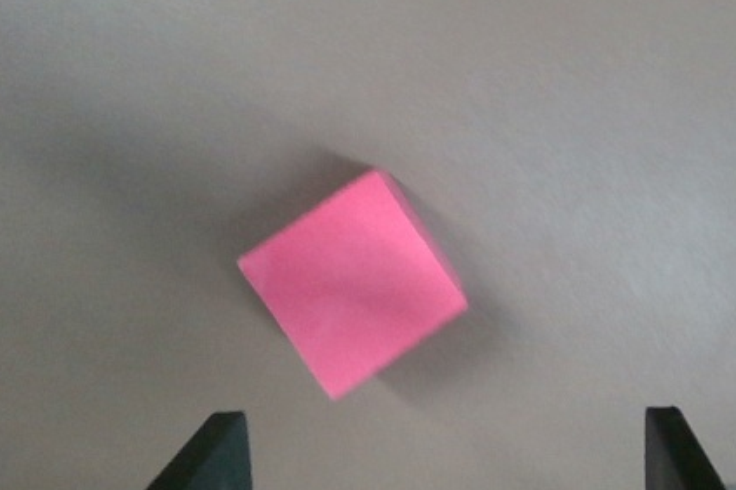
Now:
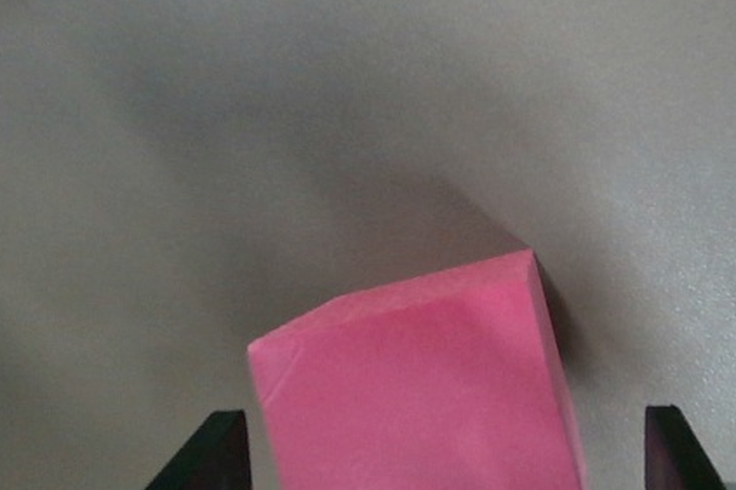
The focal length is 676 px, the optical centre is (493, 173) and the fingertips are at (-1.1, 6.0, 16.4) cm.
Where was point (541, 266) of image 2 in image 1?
[396, 180]
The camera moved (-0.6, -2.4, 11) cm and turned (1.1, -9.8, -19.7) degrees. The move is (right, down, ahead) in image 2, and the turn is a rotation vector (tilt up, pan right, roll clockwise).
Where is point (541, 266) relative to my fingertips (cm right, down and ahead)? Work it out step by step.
Match in image 1: (396, 180)
Lens distortion: small
Corrected for the turn = (396, 180) rotated by (-1.1, 9.8, 19.7) degrees = (511, 179)
Shift in y = 179 - 266 = -87 px
Pixels from centre = 179 - 173 = 6 px
Depth = (focal length * move down - pixels from centre * move ahead) / shift = (676 * (-2.4) - 6 * 11) / (-87) = (-1622.4 - 66) / (-87) = -1688.4 / (-87) = 19.4 cm
Right of the camera = (x - centre x) * depth / focal length = (541 - 493) * 19.4 / 676 = 1.4 cm
Down from the camera = (y - centre y) * depth / focal length = (266 - 173) * 19.4 / 676 = 2.7 cm
From the fingertips = (right, down, depth) - fingertips = (1.4, 2.7, 19.4) - (-1.1, 6.0, 16.4) = (2.5, -3.3, 3.0) cm
Between the fingers? no
